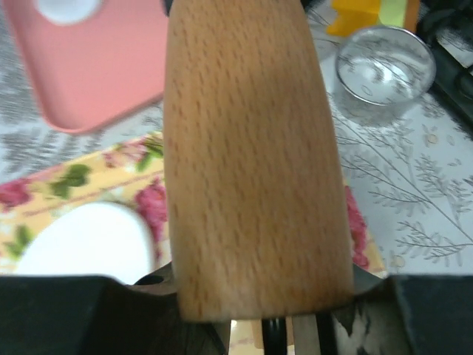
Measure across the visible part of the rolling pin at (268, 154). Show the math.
Physical span ≈ 4.0 cm
Edges: (164, 164), (337, 149)
Apparent span = √((337 − 164)² + (164 − 149)²) = 174 px
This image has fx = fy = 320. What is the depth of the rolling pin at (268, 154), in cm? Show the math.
Depth = focal length × physical span / apparent span = 320 × 4.0 / 174 = 7.4 cm
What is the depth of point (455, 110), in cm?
24.5
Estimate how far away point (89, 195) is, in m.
0.246
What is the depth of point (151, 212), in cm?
23.9
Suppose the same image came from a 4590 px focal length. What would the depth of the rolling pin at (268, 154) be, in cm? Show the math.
Depth = focal length × physical span / apparent span = 4590 × 4.0 / 174 = 105.5 cm
